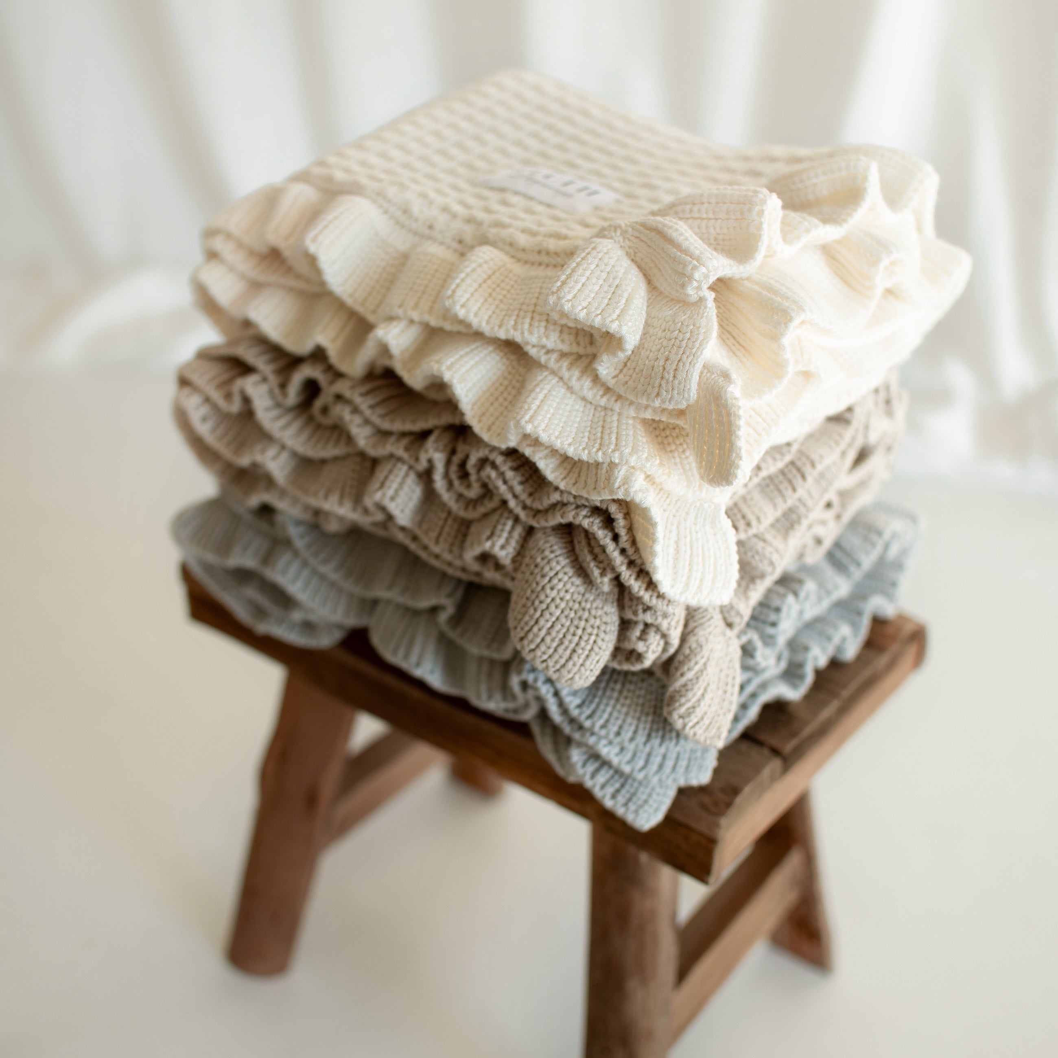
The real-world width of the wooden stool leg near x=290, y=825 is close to 4 cm.
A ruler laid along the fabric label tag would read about 6 cm.
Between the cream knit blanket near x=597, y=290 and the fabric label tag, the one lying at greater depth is the fabric label tag.
